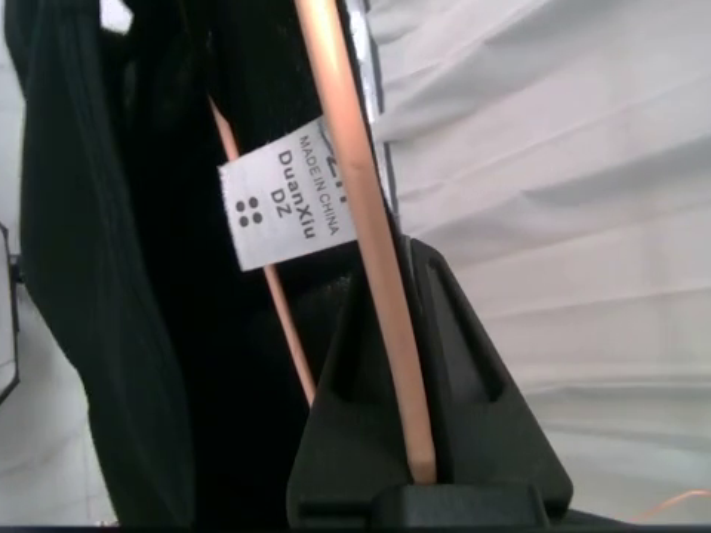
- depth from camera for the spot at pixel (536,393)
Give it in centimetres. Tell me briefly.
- The spot at pixel (536,393) has a depth from the camera of 116.3 centimetres.
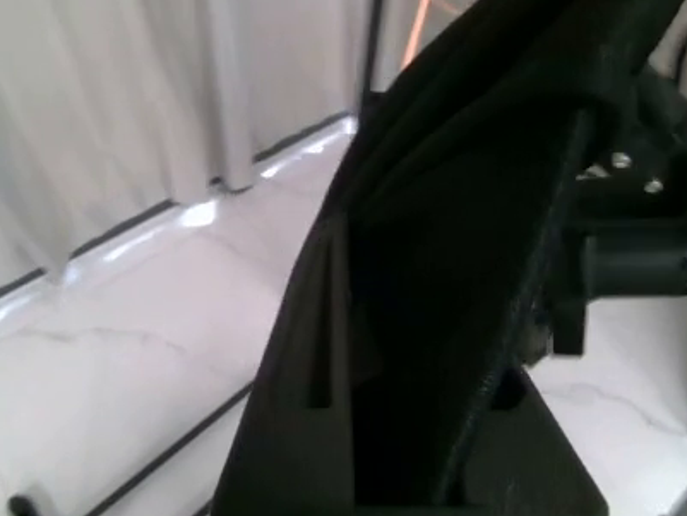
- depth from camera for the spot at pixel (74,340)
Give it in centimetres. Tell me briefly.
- The spot at pixel (74,340) has a depth from the camera of 129.2 centimetres.
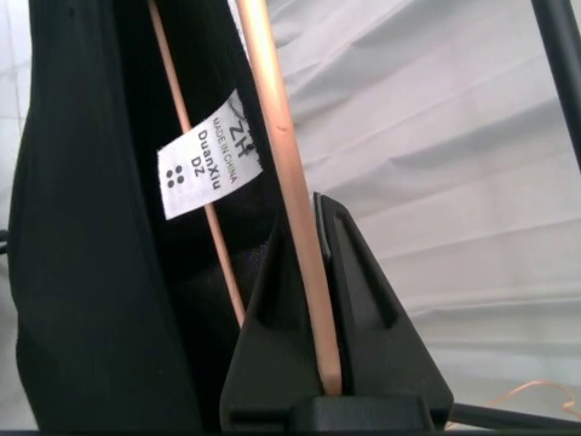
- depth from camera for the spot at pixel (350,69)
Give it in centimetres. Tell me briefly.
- The spot at pixel (350,69) has a depth from the camera of 131.4 centimetres.
